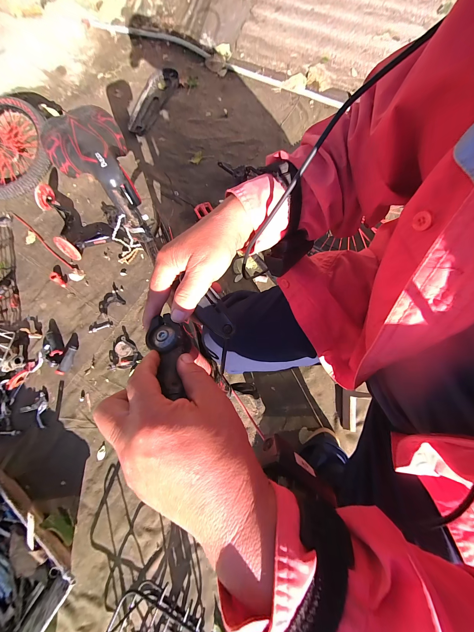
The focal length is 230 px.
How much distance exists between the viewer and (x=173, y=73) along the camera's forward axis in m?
1.223

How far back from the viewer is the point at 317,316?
0.313m

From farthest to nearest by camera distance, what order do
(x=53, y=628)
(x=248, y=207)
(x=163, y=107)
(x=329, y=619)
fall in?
(x=163, y=107)
(x=53, y=628)
(x=248, y=207)
(x=329, y=619)

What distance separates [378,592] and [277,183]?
31.1 centimetres

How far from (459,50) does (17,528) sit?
111.0 centimetres

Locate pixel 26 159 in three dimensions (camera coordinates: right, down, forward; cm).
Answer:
(-97.1, -72.3, 104.6)

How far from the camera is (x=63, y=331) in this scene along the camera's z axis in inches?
33.76

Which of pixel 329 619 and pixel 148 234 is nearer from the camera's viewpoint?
pixel 329 619

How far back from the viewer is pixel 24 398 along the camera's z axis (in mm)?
774

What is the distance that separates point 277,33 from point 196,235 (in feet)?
5.153

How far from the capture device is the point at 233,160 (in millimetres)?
1014

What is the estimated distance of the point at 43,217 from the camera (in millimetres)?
1009

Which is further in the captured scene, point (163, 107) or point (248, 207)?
point (163, 107)

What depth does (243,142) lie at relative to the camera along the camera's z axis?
107.3cm

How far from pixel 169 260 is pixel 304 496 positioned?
0.753 ft

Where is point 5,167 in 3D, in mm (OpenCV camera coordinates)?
(-1112, -712, 1088)

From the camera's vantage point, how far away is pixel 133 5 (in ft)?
4.320

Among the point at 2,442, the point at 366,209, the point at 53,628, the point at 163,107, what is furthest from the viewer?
the point at 163,107

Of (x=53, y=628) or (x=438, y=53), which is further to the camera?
(x=53, y=628)

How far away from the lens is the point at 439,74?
142 millimetres

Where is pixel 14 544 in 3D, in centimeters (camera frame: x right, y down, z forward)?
(-56.9, 58.3, 57.8)

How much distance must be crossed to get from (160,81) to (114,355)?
4.793 feet

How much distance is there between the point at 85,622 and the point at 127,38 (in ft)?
8.250
